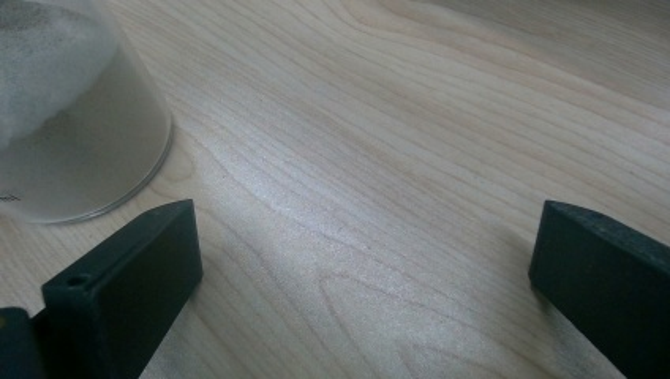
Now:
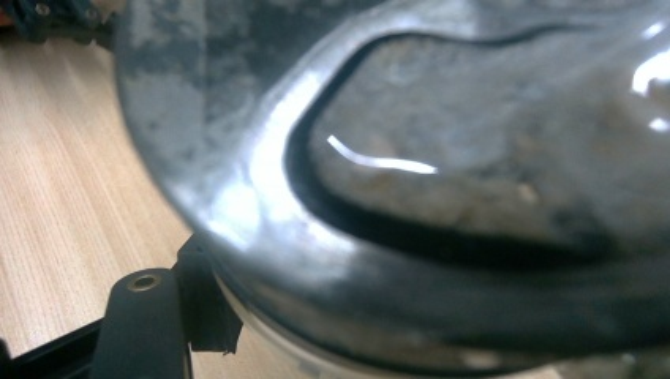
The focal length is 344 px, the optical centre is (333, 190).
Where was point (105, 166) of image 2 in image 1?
out of view
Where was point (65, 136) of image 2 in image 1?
out of view
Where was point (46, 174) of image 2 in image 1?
out of view
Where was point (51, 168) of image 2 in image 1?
out of view
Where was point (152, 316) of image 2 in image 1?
on the gripper
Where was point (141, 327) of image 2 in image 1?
on the gripper
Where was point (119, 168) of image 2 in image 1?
out of view
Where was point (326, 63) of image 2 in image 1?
out of view
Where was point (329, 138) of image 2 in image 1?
out of view
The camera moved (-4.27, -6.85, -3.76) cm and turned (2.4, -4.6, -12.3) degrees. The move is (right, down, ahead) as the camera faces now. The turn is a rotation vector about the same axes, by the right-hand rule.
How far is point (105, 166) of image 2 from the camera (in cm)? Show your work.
Same point in image 1: out of view, so can't triangulate
Estimated depth ≈ 18.4 cm
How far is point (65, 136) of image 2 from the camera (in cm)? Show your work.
Same point in image 1: out of view, so can't triangulate
Estimated depth ≈ 19.3 cm
